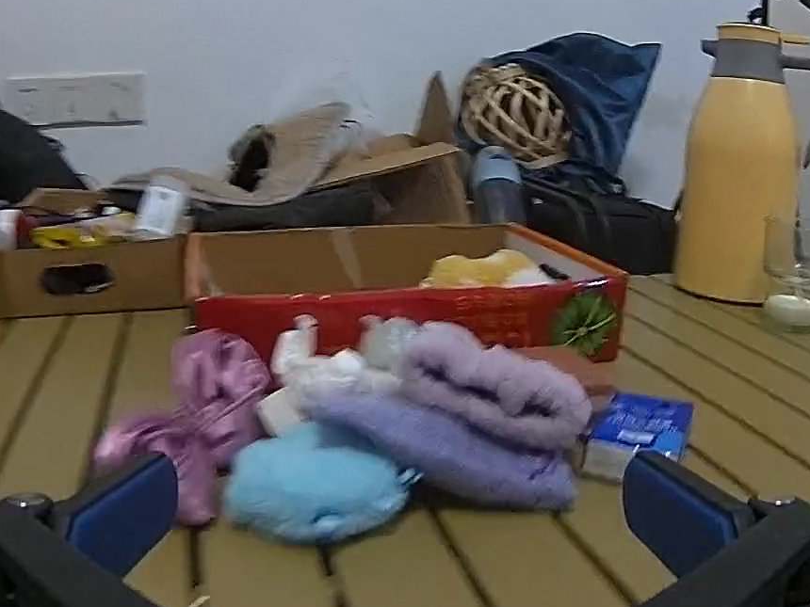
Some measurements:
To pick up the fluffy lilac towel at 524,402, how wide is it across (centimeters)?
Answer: 4.4 cm
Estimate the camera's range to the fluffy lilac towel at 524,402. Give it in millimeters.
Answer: 347 mm
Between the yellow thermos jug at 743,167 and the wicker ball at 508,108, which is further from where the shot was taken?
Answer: the wicker ball
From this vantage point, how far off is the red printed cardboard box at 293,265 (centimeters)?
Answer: 67.9 cm
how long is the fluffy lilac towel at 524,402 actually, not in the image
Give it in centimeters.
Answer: 10.1 cm
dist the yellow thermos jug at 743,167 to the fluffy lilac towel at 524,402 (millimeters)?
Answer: 482 mm
